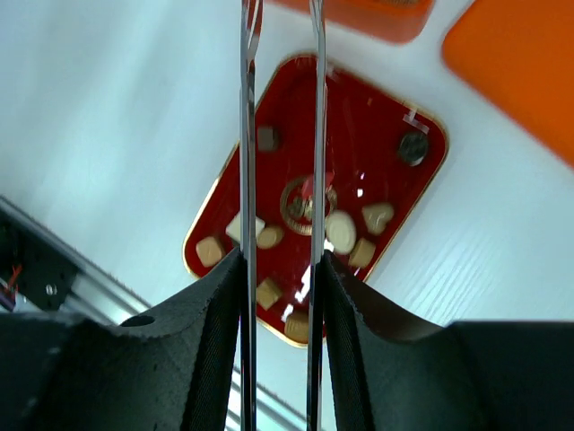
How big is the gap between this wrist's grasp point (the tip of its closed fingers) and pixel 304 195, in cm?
18.6

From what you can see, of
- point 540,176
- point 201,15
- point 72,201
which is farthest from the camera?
point 72,201

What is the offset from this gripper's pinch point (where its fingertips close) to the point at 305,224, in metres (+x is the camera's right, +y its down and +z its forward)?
(0.019, -0.009, 0.186)

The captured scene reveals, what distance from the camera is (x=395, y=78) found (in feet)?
1.013

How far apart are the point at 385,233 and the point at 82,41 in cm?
37.7

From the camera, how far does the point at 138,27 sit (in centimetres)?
36.2

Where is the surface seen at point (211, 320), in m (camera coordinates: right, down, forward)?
(-0.018, 0.024, 0.080)

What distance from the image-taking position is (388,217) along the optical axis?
0.308 meters

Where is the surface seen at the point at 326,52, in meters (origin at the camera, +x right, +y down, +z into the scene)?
(0.035, -0.149, 0.320)

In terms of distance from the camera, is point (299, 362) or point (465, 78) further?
point (299, 362)

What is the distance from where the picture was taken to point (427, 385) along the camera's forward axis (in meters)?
0.041

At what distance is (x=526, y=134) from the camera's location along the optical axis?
0.289 m

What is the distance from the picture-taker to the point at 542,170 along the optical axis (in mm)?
288

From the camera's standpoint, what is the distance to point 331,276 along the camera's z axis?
0.369 feet

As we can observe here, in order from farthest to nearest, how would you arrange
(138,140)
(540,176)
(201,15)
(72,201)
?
(72,201), (138,140), (201,15), (540,176)

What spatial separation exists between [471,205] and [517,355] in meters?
0.304

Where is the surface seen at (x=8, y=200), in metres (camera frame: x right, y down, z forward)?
(-0.337, -0.017, 0.419)

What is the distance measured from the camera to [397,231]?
301 millimetres

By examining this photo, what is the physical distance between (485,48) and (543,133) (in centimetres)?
8.4

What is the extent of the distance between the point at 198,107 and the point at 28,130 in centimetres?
21.8

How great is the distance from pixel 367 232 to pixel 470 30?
0.623 ft

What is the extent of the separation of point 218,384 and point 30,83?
462mm

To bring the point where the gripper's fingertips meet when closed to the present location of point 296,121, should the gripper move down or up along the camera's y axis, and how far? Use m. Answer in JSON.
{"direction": "up", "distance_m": 0.105}

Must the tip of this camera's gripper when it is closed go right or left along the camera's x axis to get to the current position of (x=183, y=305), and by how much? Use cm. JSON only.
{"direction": "left", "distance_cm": 2.3}

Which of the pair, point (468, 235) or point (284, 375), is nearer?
point (468, 235)

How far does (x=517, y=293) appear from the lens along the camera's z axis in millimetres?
300

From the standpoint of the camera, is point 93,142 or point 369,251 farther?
point 93,142
